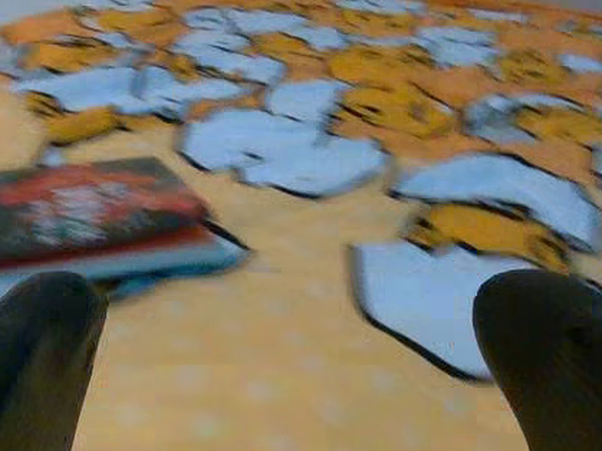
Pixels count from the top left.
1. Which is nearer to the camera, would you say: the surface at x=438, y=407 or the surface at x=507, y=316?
surface at x=507, y=316
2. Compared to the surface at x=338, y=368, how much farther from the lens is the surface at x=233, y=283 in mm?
45
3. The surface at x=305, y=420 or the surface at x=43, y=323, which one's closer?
surface at x=43, y=323
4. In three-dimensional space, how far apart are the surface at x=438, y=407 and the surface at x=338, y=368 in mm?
44
